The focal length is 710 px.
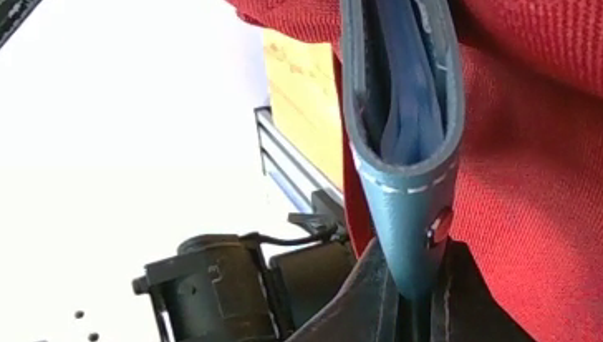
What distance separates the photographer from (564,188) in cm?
15.7

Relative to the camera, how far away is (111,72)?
723 millimetres

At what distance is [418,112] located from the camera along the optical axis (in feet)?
0.322

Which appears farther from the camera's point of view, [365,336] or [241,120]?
[241,120]

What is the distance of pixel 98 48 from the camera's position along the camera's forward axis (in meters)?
0.712

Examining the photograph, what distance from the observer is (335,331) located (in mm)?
94

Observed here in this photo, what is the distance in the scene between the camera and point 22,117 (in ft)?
2.349

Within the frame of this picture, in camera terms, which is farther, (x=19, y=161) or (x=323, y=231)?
(x=19, y=161)

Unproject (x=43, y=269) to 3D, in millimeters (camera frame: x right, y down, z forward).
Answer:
(-257, 101, 773)

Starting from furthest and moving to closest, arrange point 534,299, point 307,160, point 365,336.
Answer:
point 307,160
point 534,299
point 365,336

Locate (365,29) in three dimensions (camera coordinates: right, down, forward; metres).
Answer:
(0.010, -0.021, 0.104)

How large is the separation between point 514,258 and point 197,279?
1.000ft

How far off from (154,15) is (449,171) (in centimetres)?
66.0

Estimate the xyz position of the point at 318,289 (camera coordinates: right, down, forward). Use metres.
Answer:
(0.014, 0.081, 0.489)

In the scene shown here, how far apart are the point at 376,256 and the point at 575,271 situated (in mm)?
66

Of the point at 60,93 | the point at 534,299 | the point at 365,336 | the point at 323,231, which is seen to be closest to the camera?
the point at 365,336

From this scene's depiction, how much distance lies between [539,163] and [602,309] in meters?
0.038

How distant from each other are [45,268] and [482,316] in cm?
73.8

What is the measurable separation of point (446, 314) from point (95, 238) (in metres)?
0.719

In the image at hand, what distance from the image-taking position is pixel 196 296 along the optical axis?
46.2 cm

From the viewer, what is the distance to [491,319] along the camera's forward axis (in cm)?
9.5

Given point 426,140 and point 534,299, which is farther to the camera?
point 534,299

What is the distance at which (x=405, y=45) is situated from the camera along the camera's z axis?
104 mm
